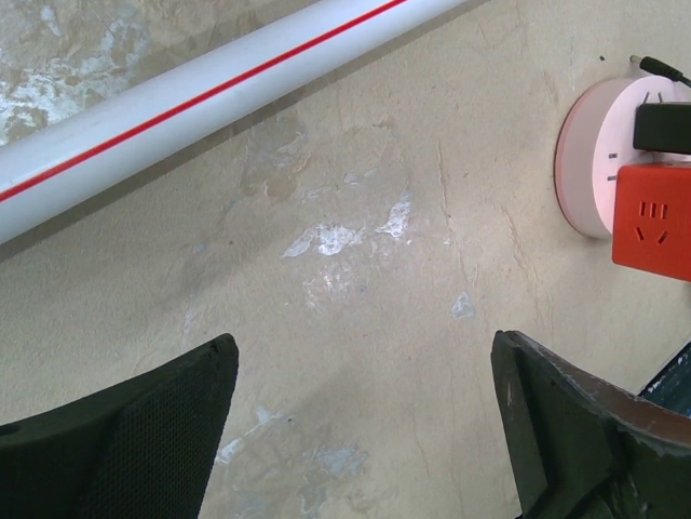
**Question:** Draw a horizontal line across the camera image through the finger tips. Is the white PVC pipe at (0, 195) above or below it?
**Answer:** above

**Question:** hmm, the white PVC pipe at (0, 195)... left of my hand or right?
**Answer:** left

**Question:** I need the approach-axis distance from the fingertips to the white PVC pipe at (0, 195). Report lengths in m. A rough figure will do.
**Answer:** about 0.03m

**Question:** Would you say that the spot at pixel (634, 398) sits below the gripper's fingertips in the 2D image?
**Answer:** yes

